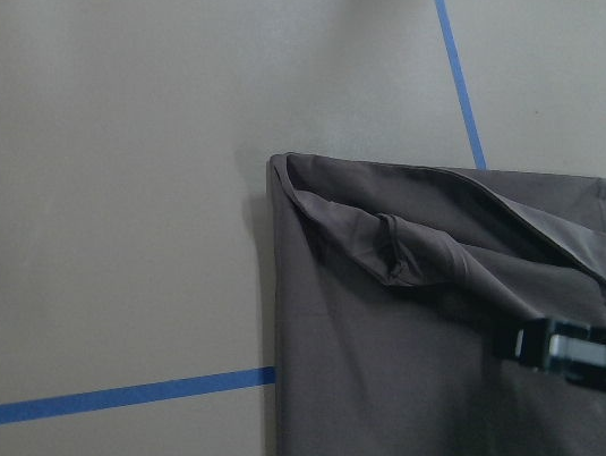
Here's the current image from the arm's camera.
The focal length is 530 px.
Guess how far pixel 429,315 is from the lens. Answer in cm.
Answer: Pixel 429,315 sits about 37.6 cm away.
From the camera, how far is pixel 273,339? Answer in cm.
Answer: Somewhere near 33.7 cm.
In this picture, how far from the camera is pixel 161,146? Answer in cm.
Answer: That's 34.8 cm.
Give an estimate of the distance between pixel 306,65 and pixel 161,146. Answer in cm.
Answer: They're about 13.2 cm apart.
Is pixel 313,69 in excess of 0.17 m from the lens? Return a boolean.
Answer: True
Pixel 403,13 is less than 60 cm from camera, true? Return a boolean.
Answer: True
